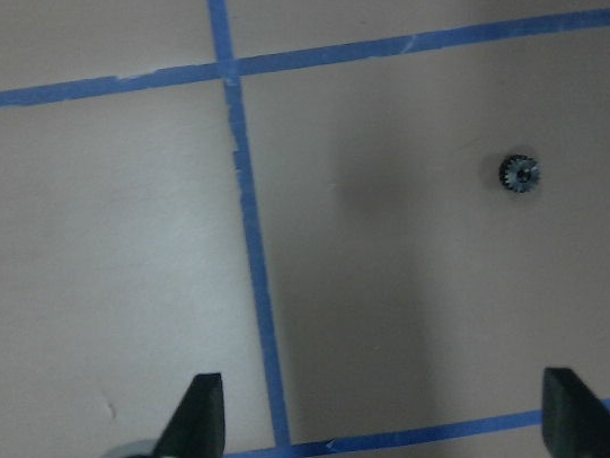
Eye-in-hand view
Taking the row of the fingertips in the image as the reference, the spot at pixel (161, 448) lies below it.
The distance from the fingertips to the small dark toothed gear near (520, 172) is 18.6 cm.
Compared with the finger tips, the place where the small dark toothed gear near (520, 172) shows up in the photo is higher.
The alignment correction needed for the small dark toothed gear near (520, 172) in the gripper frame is 9.2 cm to the right and 5.3 cm up.
